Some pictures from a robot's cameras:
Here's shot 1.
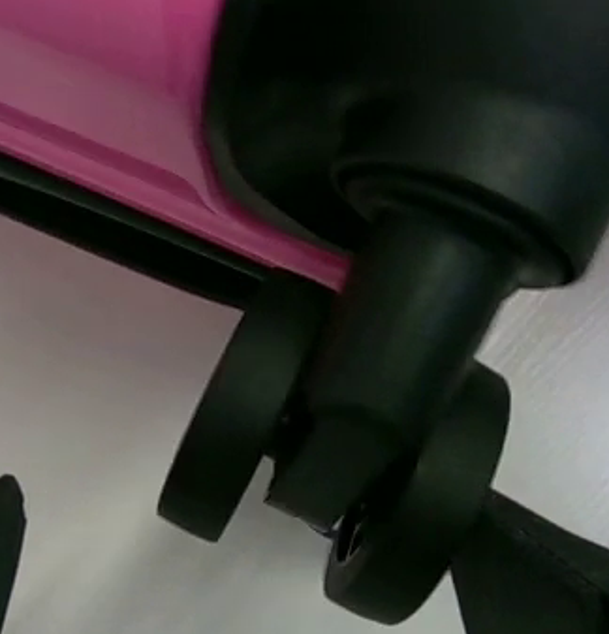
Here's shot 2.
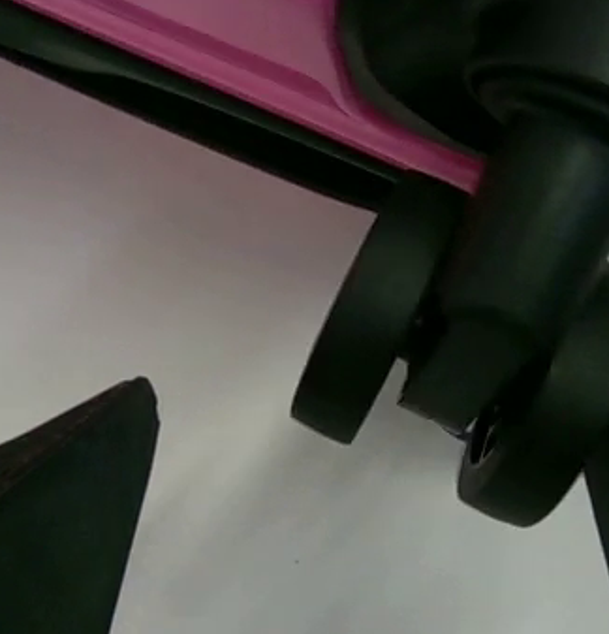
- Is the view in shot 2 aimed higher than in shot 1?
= no
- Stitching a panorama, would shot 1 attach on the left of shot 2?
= no
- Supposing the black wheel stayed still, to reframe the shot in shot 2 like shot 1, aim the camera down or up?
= up
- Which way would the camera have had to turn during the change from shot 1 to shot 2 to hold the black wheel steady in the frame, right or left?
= right
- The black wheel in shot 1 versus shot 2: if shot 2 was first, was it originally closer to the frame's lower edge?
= no
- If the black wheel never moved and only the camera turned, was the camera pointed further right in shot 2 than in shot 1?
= no
